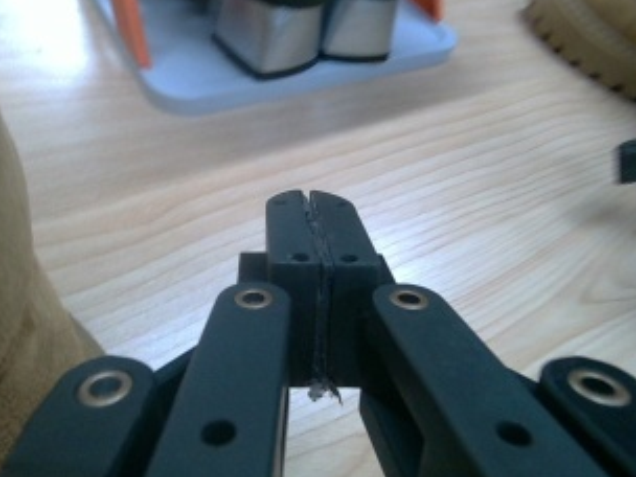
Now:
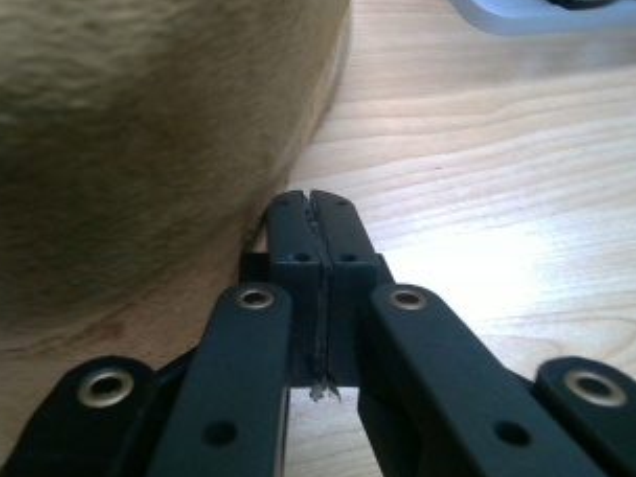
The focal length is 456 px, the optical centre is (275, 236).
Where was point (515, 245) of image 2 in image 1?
hidden
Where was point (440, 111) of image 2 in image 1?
[86, 232]
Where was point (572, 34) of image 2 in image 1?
[271, 105]
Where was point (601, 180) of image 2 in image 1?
hidden
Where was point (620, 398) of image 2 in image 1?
on the gripper
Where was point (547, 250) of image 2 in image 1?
hidden
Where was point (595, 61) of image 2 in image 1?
[291, 135]
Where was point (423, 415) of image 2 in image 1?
on the gripper
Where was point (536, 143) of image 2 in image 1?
[203, 253]
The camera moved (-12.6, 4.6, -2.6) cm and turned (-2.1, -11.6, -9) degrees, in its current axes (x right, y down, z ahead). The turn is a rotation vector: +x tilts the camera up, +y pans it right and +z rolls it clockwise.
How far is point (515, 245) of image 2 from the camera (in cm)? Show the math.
Match in image 1: hidden, so can't triangulate
Estimated depth ≈ 19.8 cm
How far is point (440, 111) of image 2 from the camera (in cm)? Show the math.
Match in image 1: (86, 232)
Lens distortion: small
With the camera's turn undone = (86, 232) rotated by (2.1, 11.6, 9) degrees = (190, 195)
Disparity in x = 190 − 440 = -250 px
Pixels from centre = 190 − 275 = -85 px
Depth = (focal length × move right − pixels from centre × move ahead) ÷ disparity = (456 × (-12.6) − (-85) × (-2.6)) ÷ (-250) = (-5745.6 − 221) ÷ (-250) = -5966.6 ÷ (-250) = 23.9 cm
